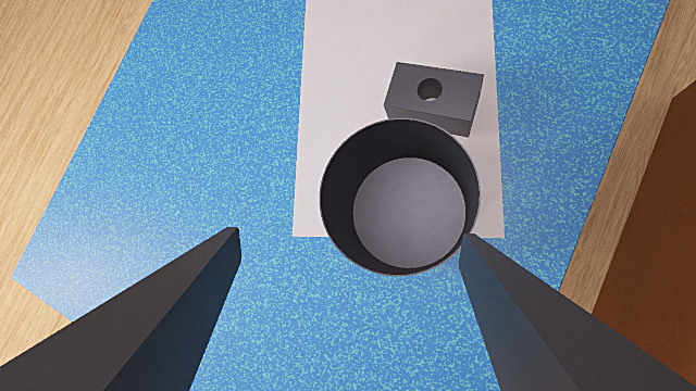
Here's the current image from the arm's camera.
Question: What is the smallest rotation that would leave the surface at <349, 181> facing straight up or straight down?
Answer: around 86°

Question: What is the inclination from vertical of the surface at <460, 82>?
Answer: around 90°

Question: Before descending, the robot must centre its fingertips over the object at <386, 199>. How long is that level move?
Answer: around 89 millimeters

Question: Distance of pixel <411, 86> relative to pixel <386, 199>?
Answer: around 178 millimeters

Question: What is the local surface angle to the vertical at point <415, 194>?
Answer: around 90°

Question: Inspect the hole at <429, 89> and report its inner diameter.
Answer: around 37 millimeters

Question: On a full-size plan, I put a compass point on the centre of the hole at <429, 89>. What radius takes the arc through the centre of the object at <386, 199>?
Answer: around 178 millimeters

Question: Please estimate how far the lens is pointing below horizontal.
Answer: around 71°

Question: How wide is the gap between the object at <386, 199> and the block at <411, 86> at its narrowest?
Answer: around 46 millimeters

